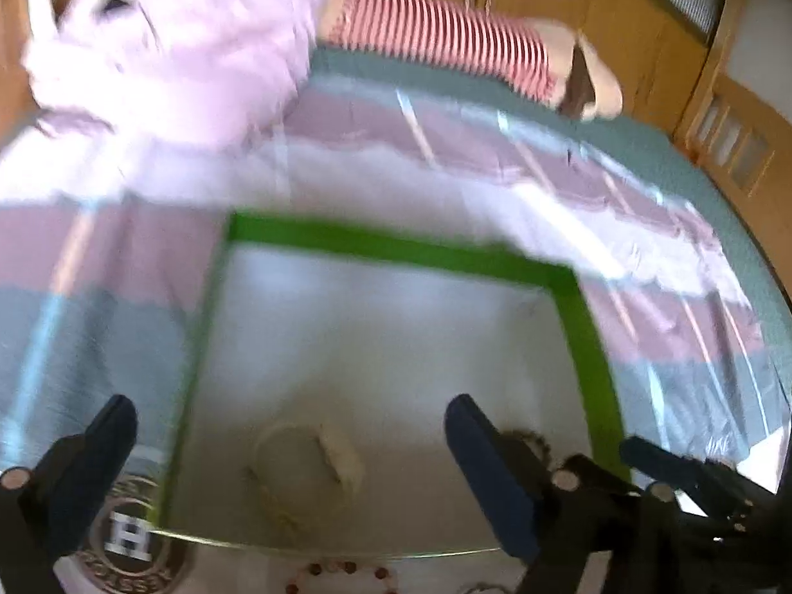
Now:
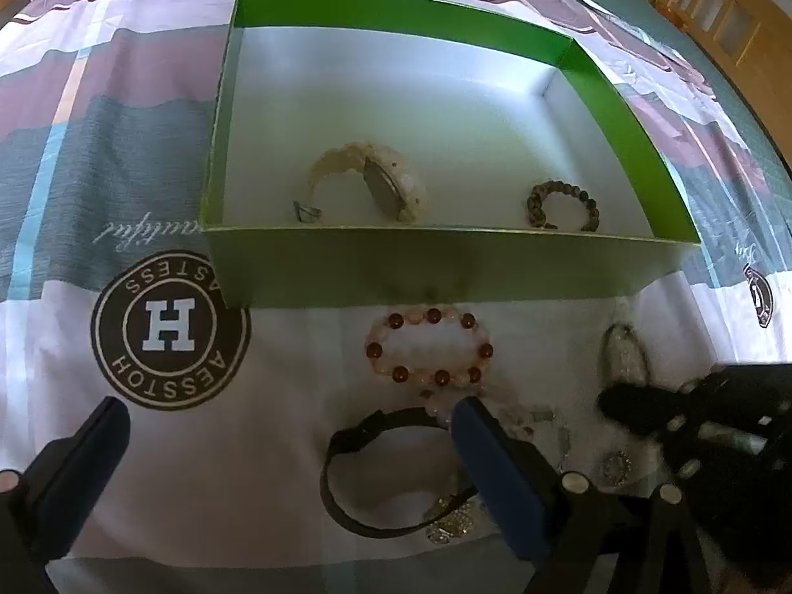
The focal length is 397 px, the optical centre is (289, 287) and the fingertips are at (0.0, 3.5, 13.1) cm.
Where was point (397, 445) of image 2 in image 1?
out of view
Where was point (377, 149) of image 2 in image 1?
[326, 432]
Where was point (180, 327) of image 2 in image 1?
[139, 541]
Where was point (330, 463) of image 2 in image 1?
out of view
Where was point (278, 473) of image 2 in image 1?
out of view
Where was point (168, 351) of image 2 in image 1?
[127, 556]
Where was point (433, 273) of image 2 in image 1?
[356, 539]
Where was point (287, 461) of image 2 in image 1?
out of view
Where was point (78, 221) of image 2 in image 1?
[61, 427]
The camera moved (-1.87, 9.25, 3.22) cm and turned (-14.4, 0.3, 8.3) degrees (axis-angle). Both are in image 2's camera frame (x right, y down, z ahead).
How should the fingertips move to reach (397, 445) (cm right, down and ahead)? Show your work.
Match in image 1: out of view, so can't triangulate
Estimated depth: about 16.7 cm
Right of the camera: about 5.0 cm
Down from the camera: about 7.2 cm
Offset = (right, down, depth) - fingertips = (5.0, 7.2, 16.7) - (0.0, 3.5, 13.1) = (5.0, 3.7, 3.6) cm
Between the fingers? no
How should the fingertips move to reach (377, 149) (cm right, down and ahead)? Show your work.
Match in image 1: (326, 432)
Lens distortion: too large to triangulate
Estimated depth: about 19.0 cm
Right of the camera: about 4.5 cm
Down from the camera: about -7.0 cm
Offset = (right, down, depth) - fingertips = (4.5, -7.0, 19.0) - (0.0, 3.5, 13.1) = (4.5, -10.5, 5.9) cm
Between the fingers? no
